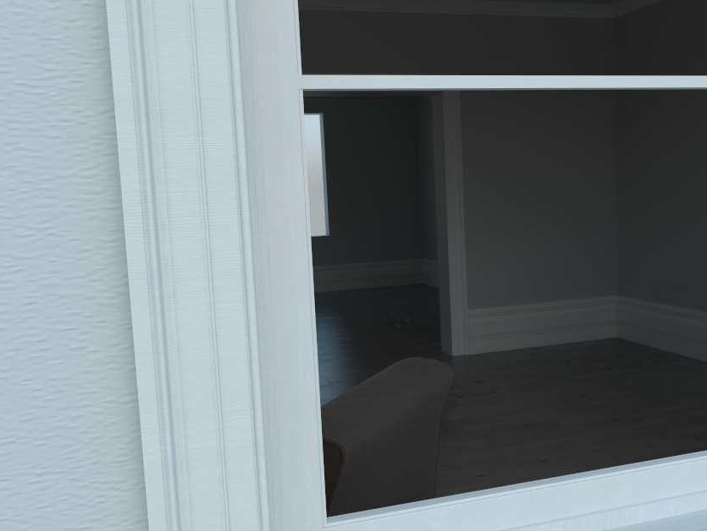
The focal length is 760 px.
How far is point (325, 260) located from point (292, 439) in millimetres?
9476

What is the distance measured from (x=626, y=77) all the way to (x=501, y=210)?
4.99 m

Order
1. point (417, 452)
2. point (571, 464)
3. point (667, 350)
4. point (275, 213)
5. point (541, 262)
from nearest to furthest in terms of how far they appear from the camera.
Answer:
point (275, 213), point (417, 452), point (571, 464), point (667, 350), point (541, 262)

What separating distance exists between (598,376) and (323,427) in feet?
12.6

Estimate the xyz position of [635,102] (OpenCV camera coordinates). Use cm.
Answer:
(225, -130, 599)

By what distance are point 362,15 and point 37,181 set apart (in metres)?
5.15

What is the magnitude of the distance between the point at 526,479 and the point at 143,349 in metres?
2.91

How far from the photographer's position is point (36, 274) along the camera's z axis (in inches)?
31.0

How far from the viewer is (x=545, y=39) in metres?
6.03

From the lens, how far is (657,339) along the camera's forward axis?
5854 millimetres

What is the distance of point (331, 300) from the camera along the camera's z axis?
9564 millimetres

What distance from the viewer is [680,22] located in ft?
17.8

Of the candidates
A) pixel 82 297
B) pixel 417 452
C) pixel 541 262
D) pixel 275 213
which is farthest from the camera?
pixel 541 262

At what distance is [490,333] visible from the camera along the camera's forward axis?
6.05 meters

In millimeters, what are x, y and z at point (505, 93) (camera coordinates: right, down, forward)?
(1208, -1359, 5971)

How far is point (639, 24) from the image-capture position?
5.88 m

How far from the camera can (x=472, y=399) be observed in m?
4.72

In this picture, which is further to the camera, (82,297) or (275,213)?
(275,213)

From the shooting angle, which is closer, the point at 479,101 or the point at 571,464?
the point at 571,464

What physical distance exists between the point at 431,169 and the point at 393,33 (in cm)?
470

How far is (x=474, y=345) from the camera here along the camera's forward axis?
6015 millimetres

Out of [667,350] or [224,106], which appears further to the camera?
[667,350]

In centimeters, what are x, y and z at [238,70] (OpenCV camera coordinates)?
(-12, -21, 82)
